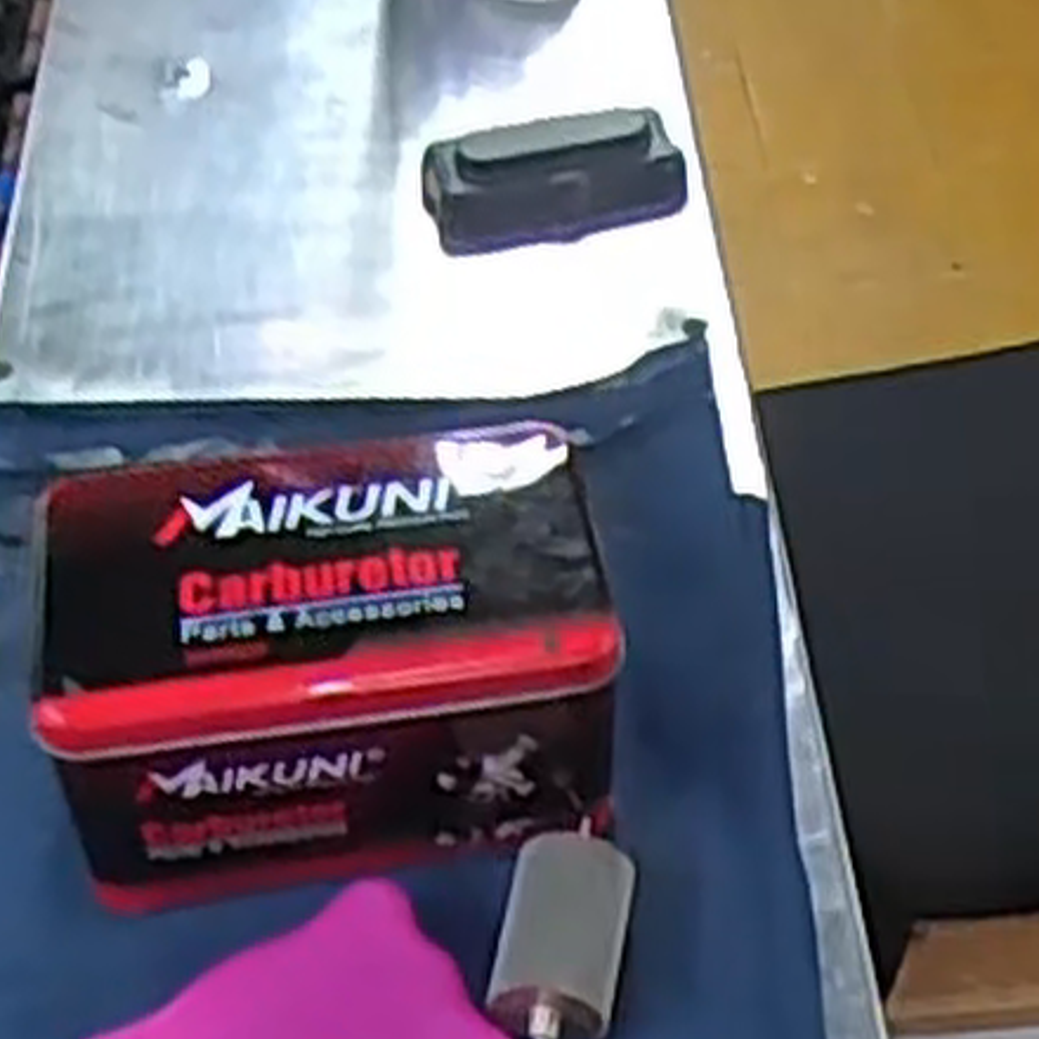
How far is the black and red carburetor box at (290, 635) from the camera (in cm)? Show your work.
Endpoints: (34, 664), (621, 664)
True span ≈ 17.7 cm
Span in pixels = 621 - 34 = 587 px
Focal length ≈ 1820 px
Distance from the camera = focal length × true span / span in pixels = 1820 × 17.7 / 587 = 54.9 cm
